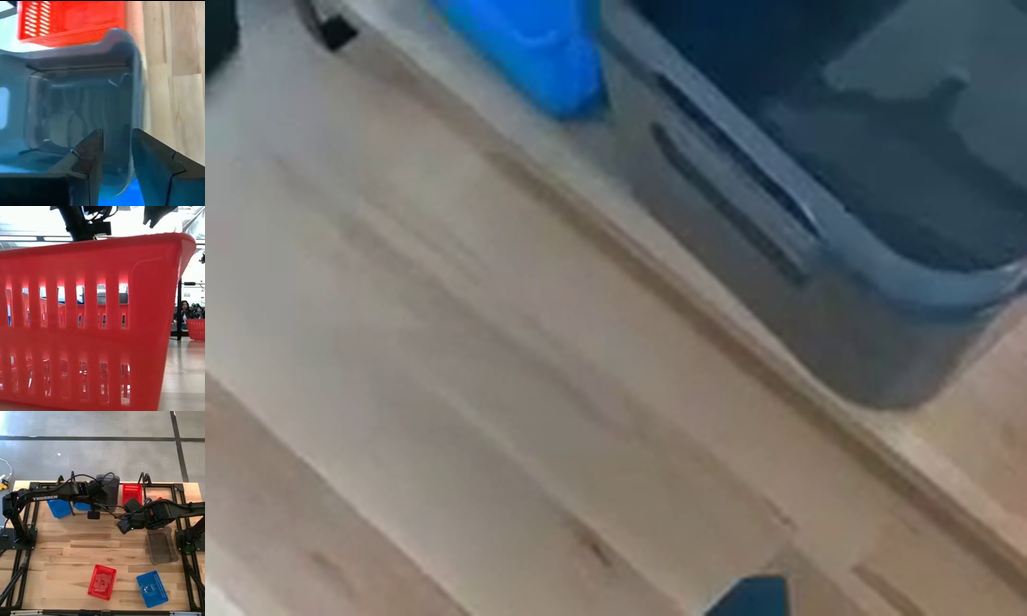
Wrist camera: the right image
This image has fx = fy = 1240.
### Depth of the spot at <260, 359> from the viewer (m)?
0.416 m

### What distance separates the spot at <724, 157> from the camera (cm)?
29.8 cm

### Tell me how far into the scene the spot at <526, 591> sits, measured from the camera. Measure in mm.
380 mm

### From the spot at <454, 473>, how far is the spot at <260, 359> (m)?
0.074 m

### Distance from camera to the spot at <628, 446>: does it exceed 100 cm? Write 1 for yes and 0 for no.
0

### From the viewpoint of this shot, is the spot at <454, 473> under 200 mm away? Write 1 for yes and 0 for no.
0

